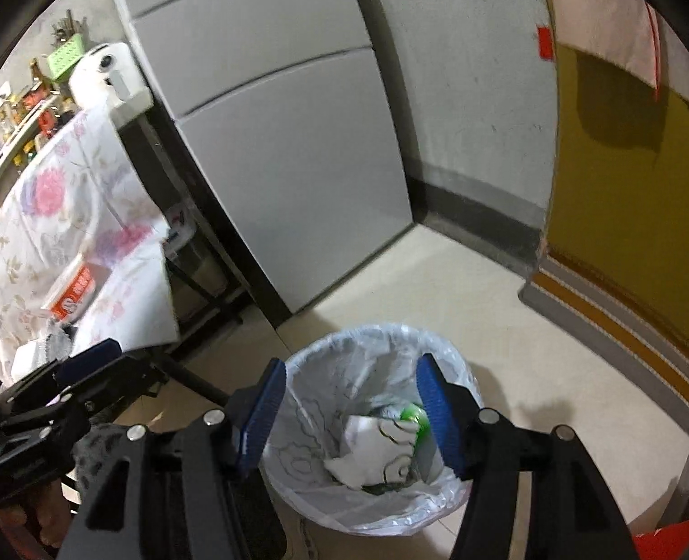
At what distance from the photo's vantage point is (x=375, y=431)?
0.420 meters

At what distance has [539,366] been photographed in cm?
49.4

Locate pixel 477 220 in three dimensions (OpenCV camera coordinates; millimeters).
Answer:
(410, -190, 781)

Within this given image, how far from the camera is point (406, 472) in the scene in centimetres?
40.8

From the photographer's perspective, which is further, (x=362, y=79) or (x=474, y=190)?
(x=474, y=190)

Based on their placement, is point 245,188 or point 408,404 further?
point 245,188

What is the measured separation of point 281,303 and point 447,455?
0.744 metres

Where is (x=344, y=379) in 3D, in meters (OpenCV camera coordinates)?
(0.000, 0.155, 0.417)

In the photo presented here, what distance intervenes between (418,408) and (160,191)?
75.0 cm

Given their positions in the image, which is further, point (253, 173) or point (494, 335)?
point (494, 335)

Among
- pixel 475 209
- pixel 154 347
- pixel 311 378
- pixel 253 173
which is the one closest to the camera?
pixel 154 347

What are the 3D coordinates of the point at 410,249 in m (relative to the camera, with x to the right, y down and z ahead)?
(0.207, -0.097, 0.861)

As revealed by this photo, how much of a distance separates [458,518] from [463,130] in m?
0.883

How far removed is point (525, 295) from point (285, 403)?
0.631 m

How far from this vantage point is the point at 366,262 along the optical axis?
876mm

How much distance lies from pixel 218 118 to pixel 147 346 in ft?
1.407

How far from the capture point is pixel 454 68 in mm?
489

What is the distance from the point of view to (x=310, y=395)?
384mm

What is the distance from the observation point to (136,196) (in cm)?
41.3

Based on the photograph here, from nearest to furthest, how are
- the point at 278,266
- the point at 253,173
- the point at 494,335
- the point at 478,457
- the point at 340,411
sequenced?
the point at 478,457, the point at 340,411, the point at 253,173, the point at 494,335, the point at 278,266

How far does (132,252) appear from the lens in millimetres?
396

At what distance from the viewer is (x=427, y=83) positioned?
22.91 inches

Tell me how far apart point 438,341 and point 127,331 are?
35.4 cm
